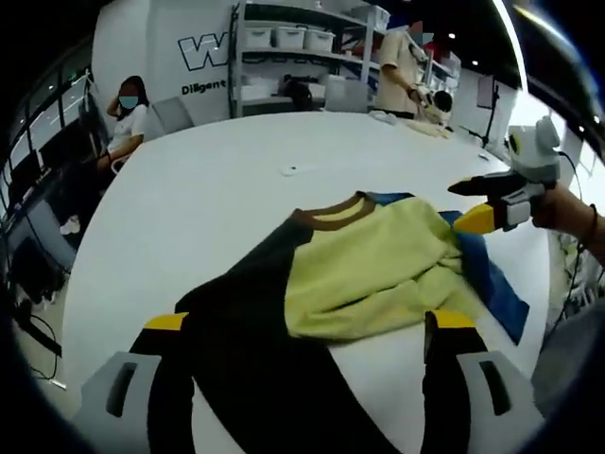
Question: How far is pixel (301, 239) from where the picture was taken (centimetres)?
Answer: 24.3

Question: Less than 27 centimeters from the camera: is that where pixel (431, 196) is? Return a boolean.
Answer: false

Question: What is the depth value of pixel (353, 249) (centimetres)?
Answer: 22.3

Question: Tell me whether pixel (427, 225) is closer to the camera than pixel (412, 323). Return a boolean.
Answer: false

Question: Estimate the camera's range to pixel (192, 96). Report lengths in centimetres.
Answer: 164.6

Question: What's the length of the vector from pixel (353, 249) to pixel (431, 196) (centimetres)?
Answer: 27.4

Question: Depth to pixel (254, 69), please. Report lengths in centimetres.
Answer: 179.4

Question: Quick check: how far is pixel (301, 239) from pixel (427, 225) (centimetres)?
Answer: 16.6

